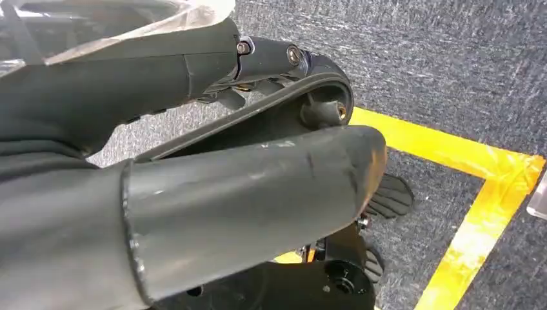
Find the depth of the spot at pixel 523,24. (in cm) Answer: Approximately 43.6 cm.
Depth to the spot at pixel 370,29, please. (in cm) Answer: Approximately 56.0 cm.
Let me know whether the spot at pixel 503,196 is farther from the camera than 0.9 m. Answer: No.
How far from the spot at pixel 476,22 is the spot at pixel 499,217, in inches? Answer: Approximately 13.8 in.
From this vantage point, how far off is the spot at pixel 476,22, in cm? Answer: Approximately 46.5 cm.
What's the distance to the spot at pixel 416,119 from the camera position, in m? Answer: Approximately 0.544 m.
